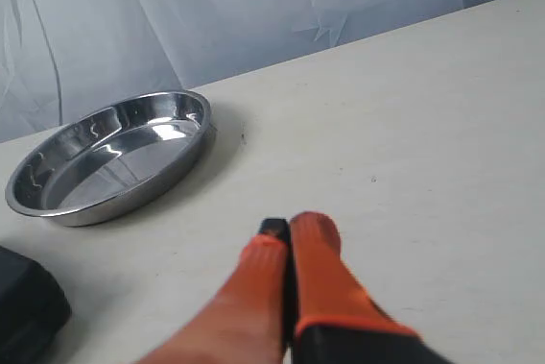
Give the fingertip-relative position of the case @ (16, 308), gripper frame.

Left: 7.7 inches, down: 6.7 inches and forward: 7.0 inches.

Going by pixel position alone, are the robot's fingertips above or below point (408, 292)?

Above.

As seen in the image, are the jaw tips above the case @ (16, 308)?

Yes.

